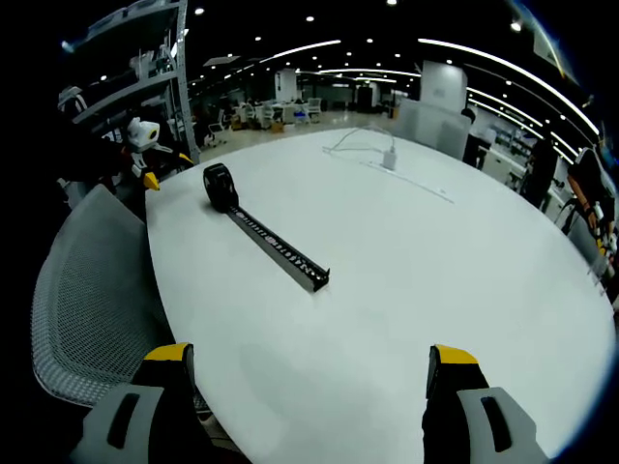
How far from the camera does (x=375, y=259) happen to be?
265mm

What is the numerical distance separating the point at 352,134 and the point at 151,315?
3.183 ft

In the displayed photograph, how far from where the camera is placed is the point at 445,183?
48.6 cm

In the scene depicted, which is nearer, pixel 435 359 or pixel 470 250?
pixel 435 359

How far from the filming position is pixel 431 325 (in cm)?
18.9

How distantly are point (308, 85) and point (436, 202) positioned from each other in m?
5.708

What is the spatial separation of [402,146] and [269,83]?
5.296 metres

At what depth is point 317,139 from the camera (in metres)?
0.731

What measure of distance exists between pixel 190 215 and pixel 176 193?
0.182 m

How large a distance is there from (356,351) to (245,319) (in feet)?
0.384

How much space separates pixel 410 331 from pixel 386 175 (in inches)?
16.08

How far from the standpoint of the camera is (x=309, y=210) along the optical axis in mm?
348

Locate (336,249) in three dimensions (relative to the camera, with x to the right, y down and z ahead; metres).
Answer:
(0.032, 0.006, 0.278)

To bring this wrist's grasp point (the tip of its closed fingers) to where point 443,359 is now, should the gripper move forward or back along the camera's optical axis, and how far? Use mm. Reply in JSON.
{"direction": "back", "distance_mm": 46}

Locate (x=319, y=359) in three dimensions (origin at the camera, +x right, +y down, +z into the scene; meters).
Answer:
(0.006, 0.105, 0.168)

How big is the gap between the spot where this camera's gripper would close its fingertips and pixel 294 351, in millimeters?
65

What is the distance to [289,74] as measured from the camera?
3.956m

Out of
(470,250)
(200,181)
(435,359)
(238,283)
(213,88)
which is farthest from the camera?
(213,88)

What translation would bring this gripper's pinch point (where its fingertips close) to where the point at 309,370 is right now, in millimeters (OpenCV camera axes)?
(-7, 51, 34)

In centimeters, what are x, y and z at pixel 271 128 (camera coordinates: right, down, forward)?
(-85.7, -243.6, 367.3)

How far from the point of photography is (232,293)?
0.221 m

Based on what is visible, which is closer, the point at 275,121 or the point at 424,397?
the point at 424,397

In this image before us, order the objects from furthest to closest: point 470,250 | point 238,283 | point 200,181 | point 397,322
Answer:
point 200,181 → point 470,250 → point 238,283 → point 397,322

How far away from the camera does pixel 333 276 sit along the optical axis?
0.242 metres

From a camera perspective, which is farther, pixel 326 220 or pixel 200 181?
pixel 200 181

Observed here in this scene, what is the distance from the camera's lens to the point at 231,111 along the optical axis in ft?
12.391

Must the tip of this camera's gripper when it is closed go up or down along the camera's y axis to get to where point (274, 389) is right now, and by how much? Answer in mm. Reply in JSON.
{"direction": "down", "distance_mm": 64}
